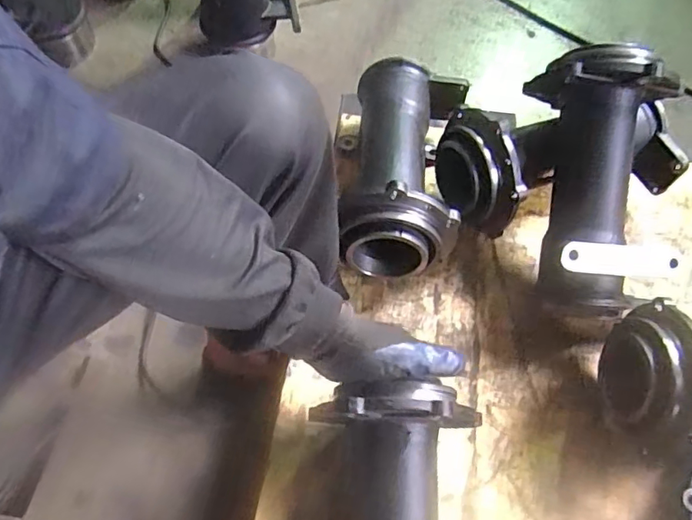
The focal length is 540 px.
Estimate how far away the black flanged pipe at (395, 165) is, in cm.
70.1
